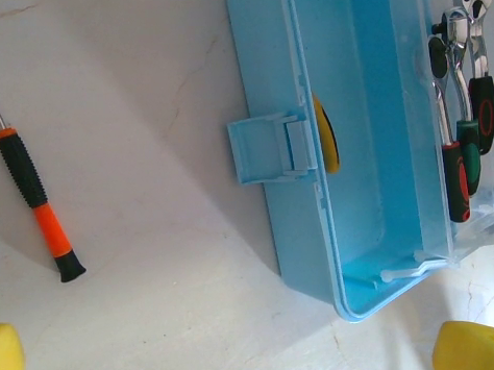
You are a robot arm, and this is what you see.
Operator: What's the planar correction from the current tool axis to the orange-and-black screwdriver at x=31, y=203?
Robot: Left 11.0 cm, down 3.5 cm
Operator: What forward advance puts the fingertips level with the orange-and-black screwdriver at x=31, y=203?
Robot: 13.7 cm
